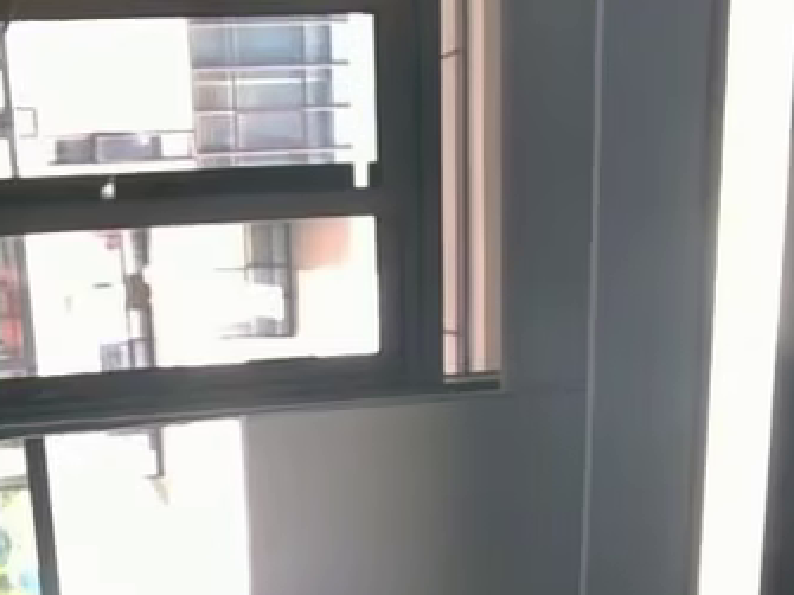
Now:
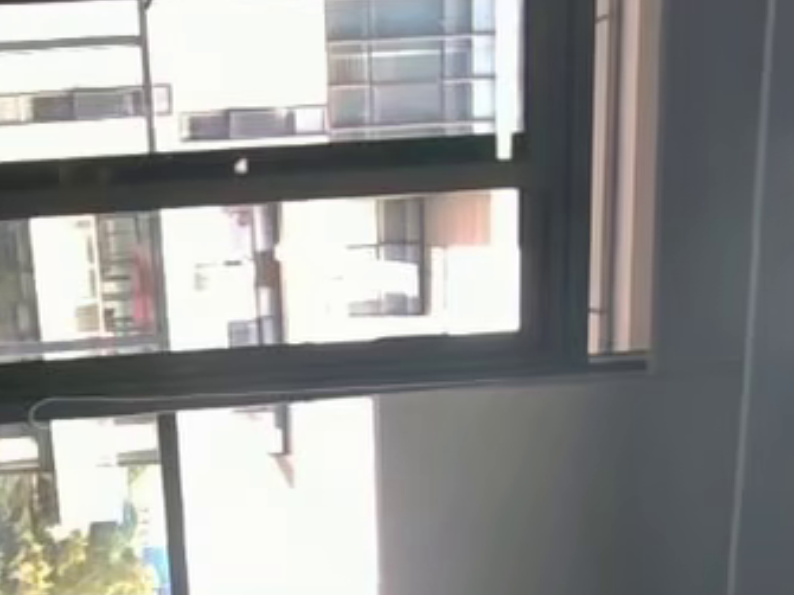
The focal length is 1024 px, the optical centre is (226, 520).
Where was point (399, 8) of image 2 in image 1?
[260, 37]
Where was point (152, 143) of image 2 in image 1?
[16, 167]
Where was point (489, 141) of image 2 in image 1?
[347, 169]
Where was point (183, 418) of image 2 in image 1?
[52, 443]
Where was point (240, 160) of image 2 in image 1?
[107, 184]
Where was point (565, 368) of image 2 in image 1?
[423, 388]
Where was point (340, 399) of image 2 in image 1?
[211, 421]
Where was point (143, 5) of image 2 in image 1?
[2, 30]
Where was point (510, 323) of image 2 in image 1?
[371, 345]
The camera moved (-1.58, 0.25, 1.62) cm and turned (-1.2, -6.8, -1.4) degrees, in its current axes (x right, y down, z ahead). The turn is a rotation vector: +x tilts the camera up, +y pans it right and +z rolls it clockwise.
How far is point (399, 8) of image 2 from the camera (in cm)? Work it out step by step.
Same point in image 1: (260, 37)
Lens distortion: small
With the camera's turn undone = (260, 37) rotated by (1.2, 6.8, 1.4) degrees = (396, 7)
Parallax in x = 396 − 399 = -3 px, too small to triangulate
Estimated depth ≈ 245.8 cm
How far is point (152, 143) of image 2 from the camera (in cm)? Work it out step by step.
Same point in image 1: (16, 167)
Lens distortion: small
With the camera's turn undone = (16, 167) rotated by (1.2, 6.8, 1.4) degrees = (148, 145)
Parallax in x = 148 − 152 = -4 px, too small to triangulate
Estimated depth ≈ 254.0 cm
